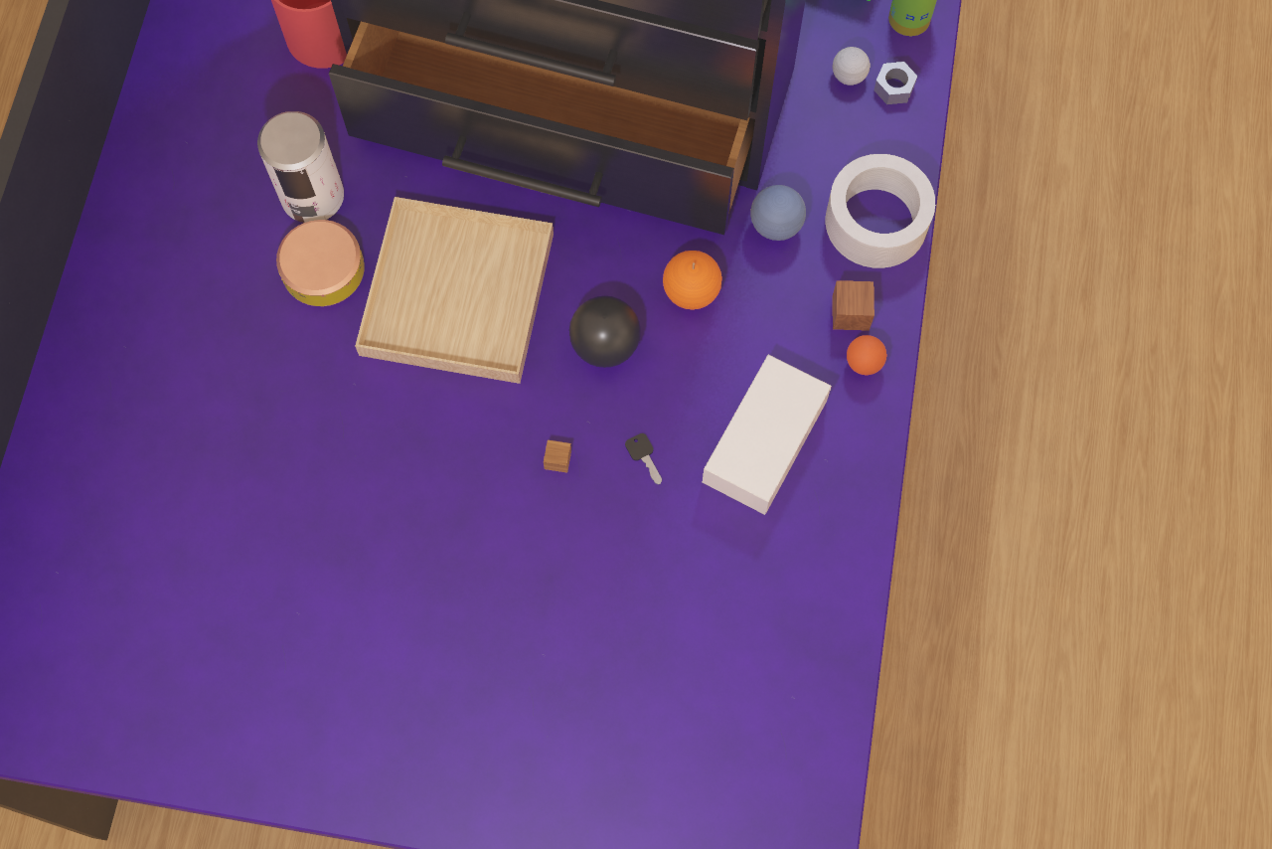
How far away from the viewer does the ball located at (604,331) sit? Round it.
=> I'd estimate 1.6 m.
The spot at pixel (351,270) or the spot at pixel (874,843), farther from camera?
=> The spot at pixel (874,843) is further away.
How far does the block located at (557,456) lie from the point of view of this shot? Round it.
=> It's 1.6 m away.
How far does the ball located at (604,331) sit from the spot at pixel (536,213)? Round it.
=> My estimate is 0.2 m.
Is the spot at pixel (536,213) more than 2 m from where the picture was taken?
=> No.
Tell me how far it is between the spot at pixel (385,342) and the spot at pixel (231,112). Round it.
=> About 0.3 m apart.
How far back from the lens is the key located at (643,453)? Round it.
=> Roughly 1.6 m from the viewpoint.
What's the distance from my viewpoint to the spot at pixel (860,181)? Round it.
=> 1.7 m, roughly.
